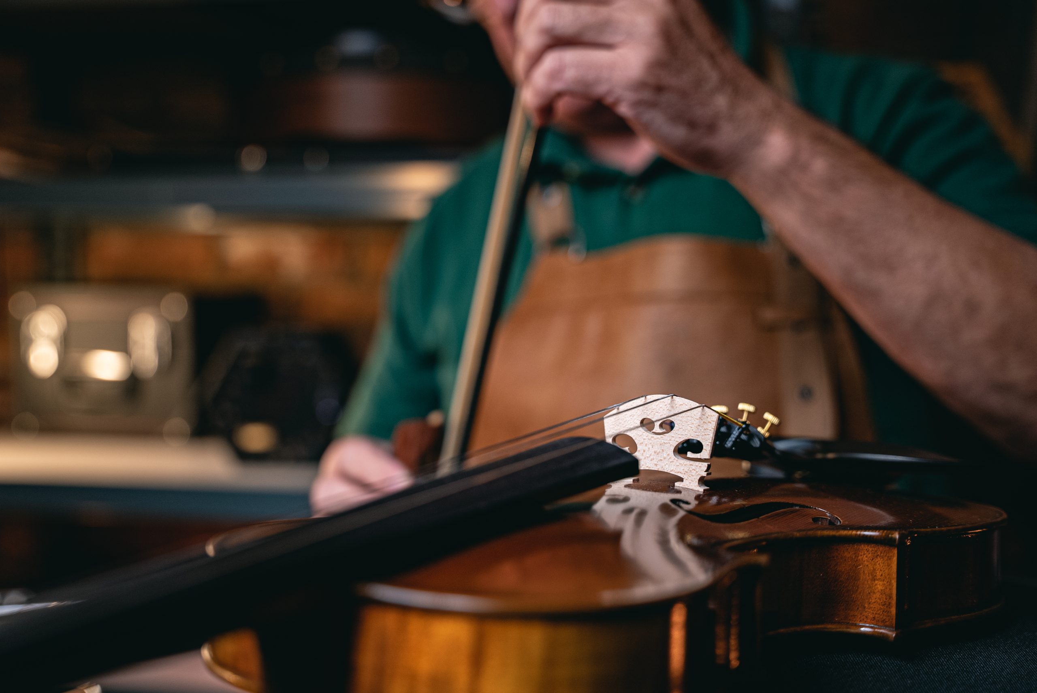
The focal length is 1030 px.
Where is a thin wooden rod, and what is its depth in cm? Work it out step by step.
Pixel: (489, 284)
Edge pixels: (449, 471), (517, 95)
Apparent size = √((517 - 449)² + (471 - 95)²) = 382 px
Physical size ≈ 21.5 cm
Depth = focal length · physical size / apparent size = 1030 · 21.5 / 382 = 58.0 cm
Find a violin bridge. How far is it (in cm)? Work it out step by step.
Pixel: (666, 435)
Edge pixels: (609, 412), (711, 453)
Apparent size = √((711 - 609)² + (453 - 412)²) = 110 px
Physical size ≈ 4.0 cm
Depth = focal length · physical size / apparent size = 1030 · 4.0 / 110 = 37.5 cm
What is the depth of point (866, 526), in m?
0.353
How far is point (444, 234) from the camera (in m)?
0.787
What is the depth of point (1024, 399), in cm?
50.7
